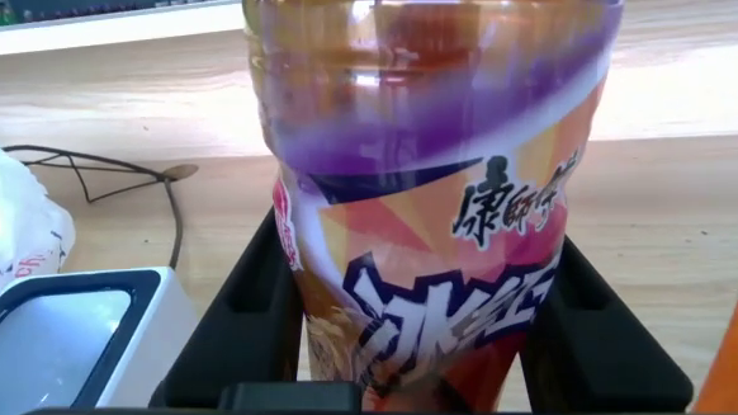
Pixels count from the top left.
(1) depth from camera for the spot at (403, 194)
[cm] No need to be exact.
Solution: The camera is 6 centimeters from the spot at (403, 194).
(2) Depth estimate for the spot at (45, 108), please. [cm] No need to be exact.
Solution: 54 centimeters, roughly.
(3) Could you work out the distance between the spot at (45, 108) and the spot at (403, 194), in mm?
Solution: ~651 millimeters
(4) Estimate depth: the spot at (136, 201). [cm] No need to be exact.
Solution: Roughly 46 centimeters.
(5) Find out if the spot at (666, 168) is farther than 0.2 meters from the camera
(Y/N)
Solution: Y
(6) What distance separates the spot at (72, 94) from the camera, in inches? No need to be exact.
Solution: It's roughly 20 inches from the lens.
